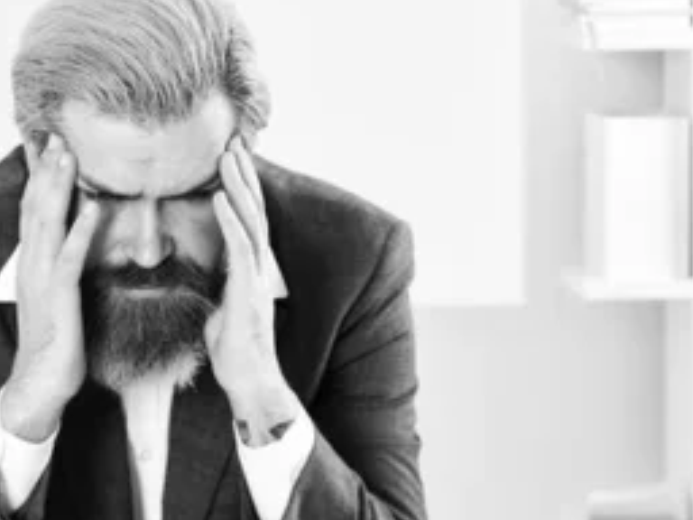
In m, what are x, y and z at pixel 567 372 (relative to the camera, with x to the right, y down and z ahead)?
(0.37, 0.19, 4.40)

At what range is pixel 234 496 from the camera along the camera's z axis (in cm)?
272

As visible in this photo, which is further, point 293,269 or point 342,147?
point 342,147

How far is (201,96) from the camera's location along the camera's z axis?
263 centimetres

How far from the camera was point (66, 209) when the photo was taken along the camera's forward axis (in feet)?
8.59

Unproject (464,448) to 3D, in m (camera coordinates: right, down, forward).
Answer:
(0.20, 0.32, 4.39)

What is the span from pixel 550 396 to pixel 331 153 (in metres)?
0.55

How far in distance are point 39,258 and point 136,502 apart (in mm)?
301

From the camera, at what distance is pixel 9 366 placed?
274 cm

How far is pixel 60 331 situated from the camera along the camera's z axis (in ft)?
8.47

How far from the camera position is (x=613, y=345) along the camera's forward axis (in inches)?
173

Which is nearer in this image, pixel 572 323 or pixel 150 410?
pixel 150 410

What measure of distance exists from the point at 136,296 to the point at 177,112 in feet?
0.64

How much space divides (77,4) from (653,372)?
2.00 m

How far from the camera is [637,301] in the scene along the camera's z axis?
4.39m

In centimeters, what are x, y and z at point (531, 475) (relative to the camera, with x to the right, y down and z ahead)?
(31, 36, 441)

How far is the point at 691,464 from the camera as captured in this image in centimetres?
419

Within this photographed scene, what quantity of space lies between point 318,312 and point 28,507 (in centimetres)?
42

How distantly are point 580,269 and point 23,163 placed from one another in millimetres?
1663

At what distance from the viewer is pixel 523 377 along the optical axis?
173 inches

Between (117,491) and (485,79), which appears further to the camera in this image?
(485,79)
